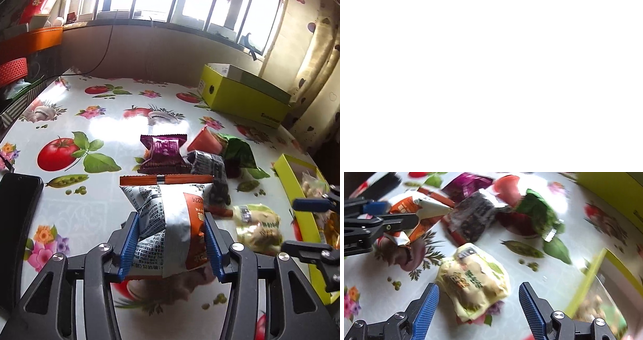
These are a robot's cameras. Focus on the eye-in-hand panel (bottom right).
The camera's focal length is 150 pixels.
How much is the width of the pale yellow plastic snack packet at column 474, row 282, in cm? Maybe 6.3 centimeters.
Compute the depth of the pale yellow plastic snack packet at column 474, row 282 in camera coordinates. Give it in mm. The pale yellow plastic snack packet at column 474, row 282 sits about 141 millimeters away.
